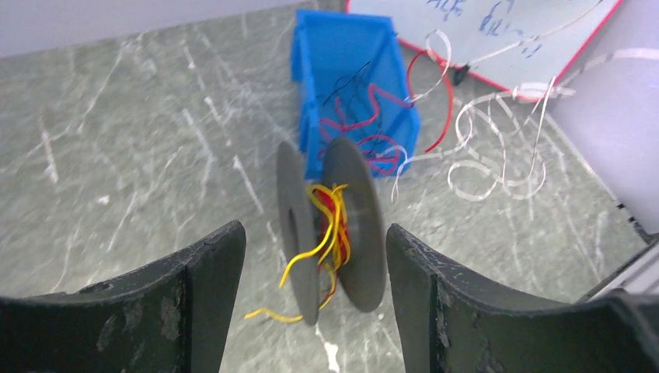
<question>Measure how much further back the spot at pixel (636, 288) is relative to the spot at pixel (581, 316). Tell me briefly.</question>
<answer>Roughly 51.4 centimeters.</answer>
<question>i need the depth for the spot at pixel (270, 173)
Tell me briefly.</question>
<answer>Maybe 50.2 centimeters.</answer>
<question>Between the spot at pixel (270, 173) and the spot at pixel (53, 192), what's the distance? Tell me briefly.</question>
<answer>They're about 27.9 centimeters apart.</answer>
<question>Answer this for the image: the spot at pixel (241, 217) closer to the camera than the spot at pixel (457, 71)?</question>
<answer>yes</answer>
